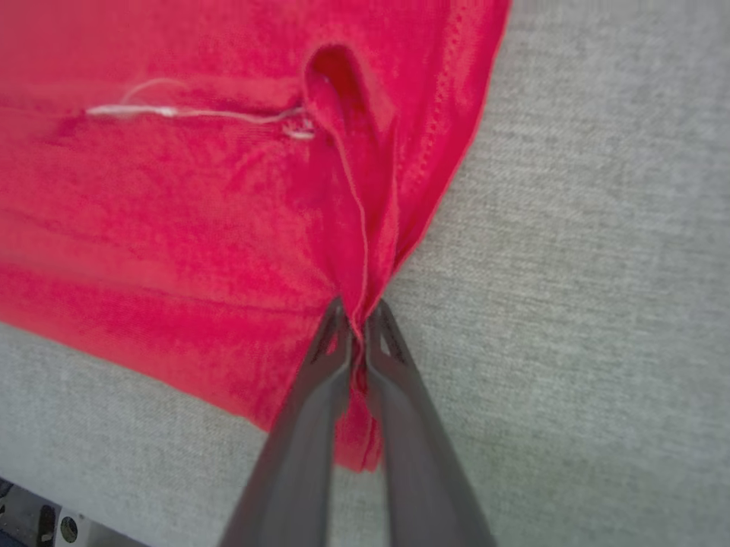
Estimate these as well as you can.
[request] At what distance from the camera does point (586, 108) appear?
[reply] Approximately 0.088 meters
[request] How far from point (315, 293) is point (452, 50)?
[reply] Approximately 0.067 meters
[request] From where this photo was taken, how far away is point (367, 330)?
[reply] Approximately 0.088 meters
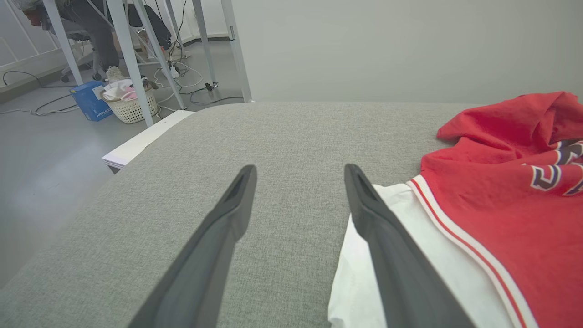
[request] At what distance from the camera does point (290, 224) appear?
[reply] Approximately 0.200 meters
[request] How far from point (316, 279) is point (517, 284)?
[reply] Approximately 0.132 meters
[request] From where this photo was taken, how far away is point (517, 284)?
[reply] Approximately 0.135 meters
